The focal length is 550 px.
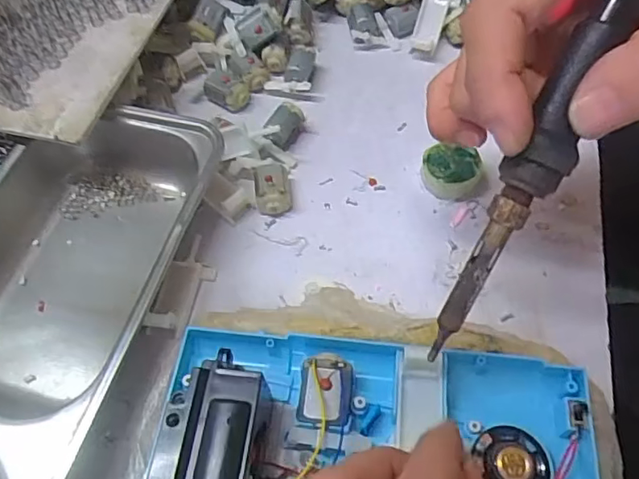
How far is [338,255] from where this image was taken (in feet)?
0.97

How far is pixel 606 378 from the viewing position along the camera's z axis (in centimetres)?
25.9

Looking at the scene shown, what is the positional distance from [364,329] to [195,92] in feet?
0.69

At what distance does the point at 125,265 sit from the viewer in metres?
0.29

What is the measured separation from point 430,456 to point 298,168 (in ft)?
0.66

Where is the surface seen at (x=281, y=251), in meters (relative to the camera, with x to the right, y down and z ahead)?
(-0.021, 0.006, 0.299)

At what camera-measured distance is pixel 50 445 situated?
0.22m

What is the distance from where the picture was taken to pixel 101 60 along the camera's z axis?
1.009 ft

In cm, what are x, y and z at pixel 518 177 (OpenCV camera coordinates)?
(6.4, -2.0, 17.4)

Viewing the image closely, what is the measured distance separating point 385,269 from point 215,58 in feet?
0.61

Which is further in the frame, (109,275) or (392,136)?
(392,136)

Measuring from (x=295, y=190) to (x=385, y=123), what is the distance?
76mm

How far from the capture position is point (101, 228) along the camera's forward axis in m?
0.30

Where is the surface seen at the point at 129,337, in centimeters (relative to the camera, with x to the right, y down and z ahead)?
(-8.3, 4.3, 23.9)

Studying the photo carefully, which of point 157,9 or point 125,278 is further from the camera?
point 157,9

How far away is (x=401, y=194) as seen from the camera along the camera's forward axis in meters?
0.32

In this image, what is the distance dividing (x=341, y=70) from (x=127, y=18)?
14.0 centimetres

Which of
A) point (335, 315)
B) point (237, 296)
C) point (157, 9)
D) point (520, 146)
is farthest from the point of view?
point (157, 9)

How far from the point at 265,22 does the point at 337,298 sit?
0.650 feet

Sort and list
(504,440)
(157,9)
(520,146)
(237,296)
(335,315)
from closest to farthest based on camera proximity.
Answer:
(520,146)
(504,440)
(335,315)
(237,296)
(157,9)

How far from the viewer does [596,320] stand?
272 millimetres

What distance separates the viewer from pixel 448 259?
0.964ft

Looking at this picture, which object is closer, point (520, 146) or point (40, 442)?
point (520, 146)
